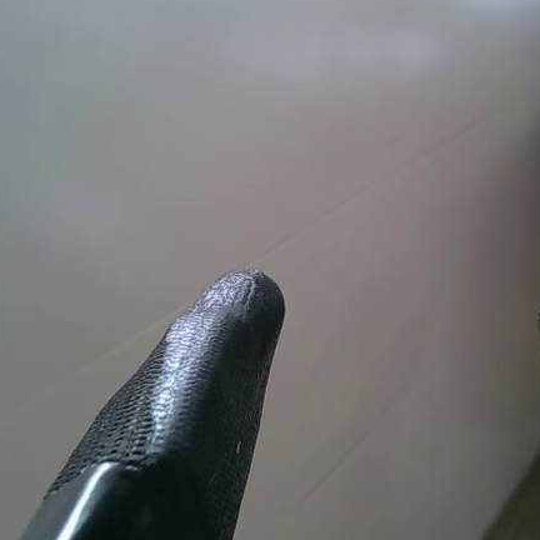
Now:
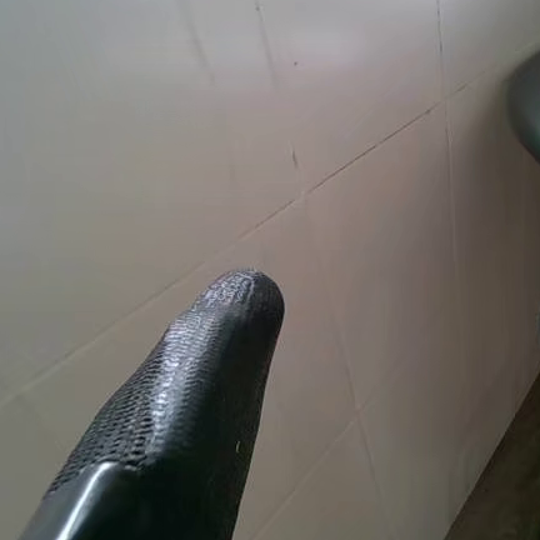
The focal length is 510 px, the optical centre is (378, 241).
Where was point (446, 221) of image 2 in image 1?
[514, 208]
